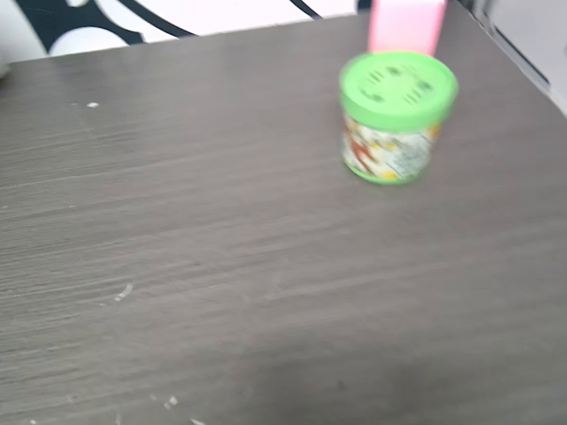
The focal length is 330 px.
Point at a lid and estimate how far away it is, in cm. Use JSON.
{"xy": [398, 88], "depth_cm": 20.0}
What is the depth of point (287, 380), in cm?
16.0
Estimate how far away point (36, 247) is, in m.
0.220
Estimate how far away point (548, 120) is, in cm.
25.8
